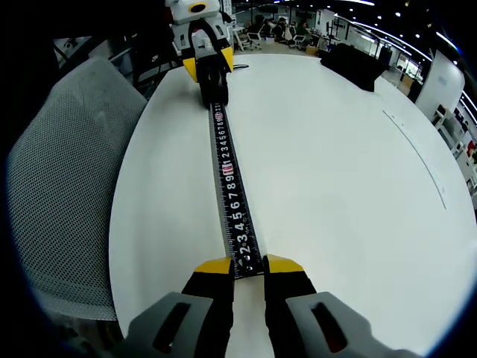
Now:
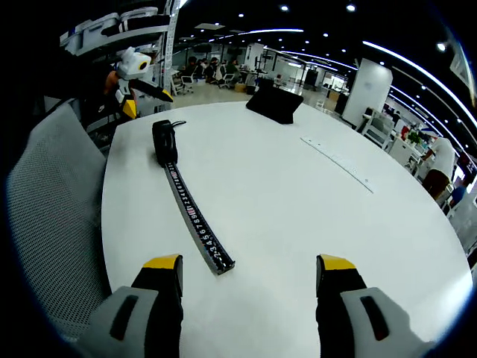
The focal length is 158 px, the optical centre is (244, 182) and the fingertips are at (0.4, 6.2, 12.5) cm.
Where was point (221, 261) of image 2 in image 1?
[247, 263]
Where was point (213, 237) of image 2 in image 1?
[248, 219]
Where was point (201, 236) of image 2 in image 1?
[231, 212]
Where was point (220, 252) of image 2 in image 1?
[250, 247]
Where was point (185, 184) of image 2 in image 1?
[229, 130]
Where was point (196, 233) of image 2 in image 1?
[224, 205]
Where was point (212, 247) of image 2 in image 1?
[242, 235]
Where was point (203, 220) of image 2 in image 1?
[240, 186]
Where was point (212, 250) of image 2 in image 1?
[239, 241]
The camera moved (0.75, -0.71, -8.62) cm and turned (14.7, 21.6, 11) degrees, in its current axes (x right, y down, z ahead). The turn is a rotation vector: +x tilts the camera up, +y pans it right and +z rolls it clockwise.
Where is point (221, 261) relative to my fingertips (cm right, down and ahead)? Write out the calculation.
Match in image 1: (247, 263)
Lens distortion: small
With the camera's turn undone = (247, 263) rotated by (-14.7, -21.6, -11) degrees = (204, 334)
Disparity in y = 334 - 261 = 73 px
Pixels from centre = 334 - 182 = 152 px
Depth = (focal length * move down - pixels from centre * move ahead) / disparity = (158 * (-0.71) - 152 * (-8.62)) / 73 = (-112.18 - (-1310.24)) / 73 = 1198.06 / 73 = 16.4 cm
Right of the camera ~ -2.6 cm
Down from the camera ~ 9.0 cm
From the fingertips = (right, down, depth) - fingertips = (-2.6, 9.0, 16.4) - (0.4, 6.2, 12.5) = (-3.0, 2.8, 3.9) cm
If I closed now, would that point be between the fingertips? no
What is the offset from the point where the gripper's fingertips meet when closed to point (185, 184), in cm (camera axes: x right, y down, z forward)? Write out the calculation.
Match in image 1: (229, 130)
Lens distortion: too large to triangulate
Depth ~ 26.5 cm
Right of the camera ~ -10.5 cm
Down from the camera ~ 0.3 cm
From the fingertips = (right, down, depth) - fingertips = (-10.5, 0.3, 26.5) - (0.4, 6.2, 12.5) = (-10.9, -5.9, 14.0) cm
If I closed now, would that point be between the fingertips? no
